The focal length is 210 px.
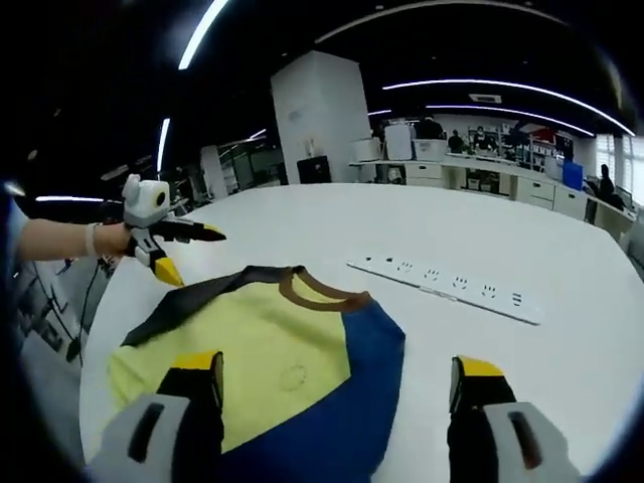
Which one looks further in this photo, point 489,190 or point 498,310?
point 489,190

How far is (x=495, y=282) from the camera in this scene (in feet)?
0.74

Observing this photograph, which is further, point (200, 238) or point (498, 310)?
point (200, 238)

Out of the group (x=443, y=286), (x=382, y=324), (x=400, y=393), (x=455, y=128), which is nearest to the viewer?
(x=400, y=393)

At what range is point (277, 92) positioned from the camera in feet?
7.81

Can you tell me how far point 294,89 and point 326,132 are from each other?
0.91m

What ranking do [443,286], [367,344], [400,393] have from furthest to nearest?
1. [443,286]
2. [367,344]
3. [400,393]

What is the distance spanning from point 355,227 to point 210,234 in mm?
298

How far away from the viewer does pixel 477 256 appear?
0.945 feet

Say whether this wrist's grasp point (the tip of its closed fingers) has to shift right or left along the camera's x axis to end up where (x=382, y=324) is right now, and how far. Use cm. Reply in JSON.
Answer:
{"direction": "right", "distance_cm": 3.8}

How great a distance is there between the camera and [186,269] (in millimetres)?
411

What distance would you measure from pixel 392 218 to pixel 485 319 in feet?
1.11

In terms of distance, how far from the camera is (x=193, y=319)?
0.793 ft

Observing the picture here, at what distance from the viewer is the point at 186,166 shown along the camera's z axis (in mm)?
4057

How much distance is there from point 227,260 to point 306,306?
0.862 feet

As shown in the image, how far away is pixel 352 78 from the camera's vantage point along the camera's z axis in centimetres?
230.8

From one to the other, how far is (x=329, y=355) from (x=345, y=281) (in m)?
0.13

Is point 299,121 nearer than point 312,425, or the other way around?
point 312,425

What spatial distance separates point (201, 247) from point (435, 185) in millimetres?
1962

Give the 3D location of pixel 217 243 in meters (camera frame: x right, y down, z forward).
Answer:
(-0.323, -0.041, 0.531)

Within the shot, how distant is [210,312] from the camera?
255 millimetres

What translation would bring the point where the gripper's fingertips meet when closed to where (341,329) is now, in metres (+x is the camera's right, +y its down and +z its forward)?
(-0.003, 0.015, 0.072)

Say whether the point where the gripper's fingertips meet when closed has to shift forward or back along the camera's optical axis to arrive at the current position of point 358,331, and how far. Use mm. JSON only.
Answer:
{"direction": "forward", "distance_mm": 67}

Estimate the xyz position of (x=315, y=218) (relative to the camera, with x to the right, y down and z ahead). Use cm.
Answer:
(-4.7, -10.4, 56.2)

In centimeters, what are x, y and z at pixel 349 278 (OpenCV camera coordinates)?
(2.3, 2.9, 29.6)

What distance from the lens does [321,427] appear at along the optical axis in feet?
0.37

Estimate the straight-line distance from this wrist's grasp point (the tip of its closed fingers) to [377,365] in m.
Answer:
0.05
